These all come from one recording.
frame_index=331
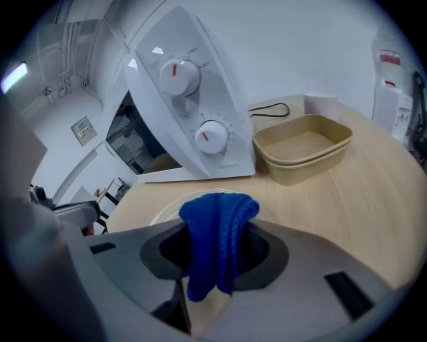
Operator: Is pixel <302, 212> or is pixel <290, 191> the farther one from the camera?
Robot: Pixel <290, 191>
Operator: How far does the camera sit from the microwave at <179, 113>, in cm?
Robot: 11.6 centimeters
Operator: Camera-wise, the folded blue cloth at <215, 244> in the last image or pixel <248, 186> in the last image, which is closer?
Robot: The folded blue cloth at <215, 244> in the last image
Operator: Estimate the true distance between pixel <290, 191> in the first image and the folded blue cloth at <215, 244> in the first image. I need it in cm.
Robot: 12.7 centimeters
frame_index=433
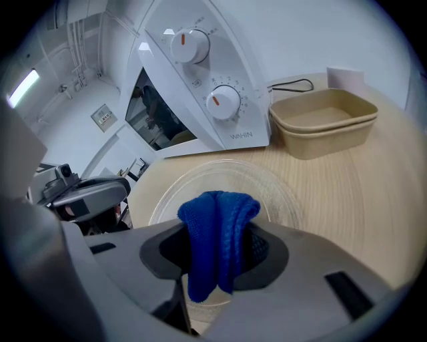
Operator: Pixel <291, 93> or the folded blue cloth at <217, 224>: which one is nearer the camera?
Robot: The folded blue cloth at <217, 224>
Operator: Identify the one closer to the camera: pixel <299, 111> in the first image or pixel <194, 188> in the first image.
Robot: Pixel <194, 188> in the first image
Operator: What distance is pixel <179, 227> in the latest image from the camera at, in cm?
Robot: 7.7 centimeters
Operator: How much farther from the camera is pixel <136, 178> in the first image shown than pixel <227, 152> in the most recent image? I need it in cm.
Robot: 13.5 centimeters
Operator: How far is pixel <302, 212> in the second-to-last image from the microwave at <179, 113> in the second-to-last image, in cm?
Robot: 20.0 centimeters
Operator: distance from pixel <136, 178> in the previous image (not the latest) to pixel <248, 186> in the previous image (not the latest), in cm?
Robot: 41.6 centimeters
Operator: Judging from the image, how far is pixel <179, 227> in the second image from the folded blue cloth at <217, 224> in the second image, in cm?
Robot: 3.3 centimeters
